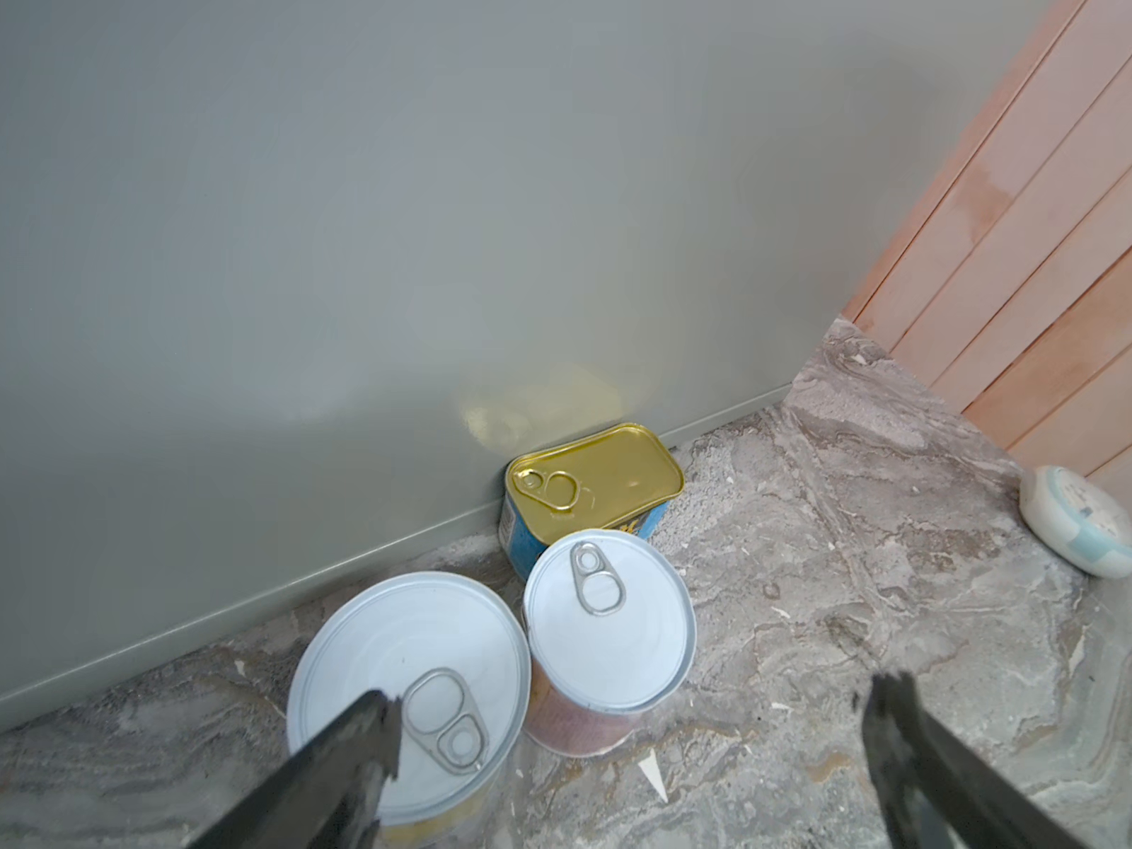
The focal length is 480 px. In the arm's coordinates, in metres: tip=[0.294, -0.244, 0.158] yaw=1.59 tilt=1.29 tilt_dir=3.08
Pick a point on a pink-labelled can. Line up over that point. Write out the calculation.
Pink-labelled can: pixel (607, 632)
Spot straight below the gripper: (518, 846)
Offset right in the image ≈ 0.019 m
Offset up in the image ≈ 0.058 m
Image right, in the arm's axes = (cos(yaw), sin(yaw)) = (cos(1.59), sin(1.59)) = (-0.019, 1.000)
Image up, in the arm's axes = (-sin(yaw), cos(yaw)) = (-1.000, -0.019)
Move = offset right × image right + offset up × image up = 0.019 × (-0.019, 1.000) + 0.058 × (-1.000, -0.019) = (-0.058, 0.018) m
Goal = tip + move = (0.294, -0.244) + (-0.058, 0.018) = (0.236, -0.226) m
Length of the move = √((-0.058)² + 0.018²) = 0.061 m
Lined up before moving (within 0.02 m)? 0.061 ≥ 0.02, so no
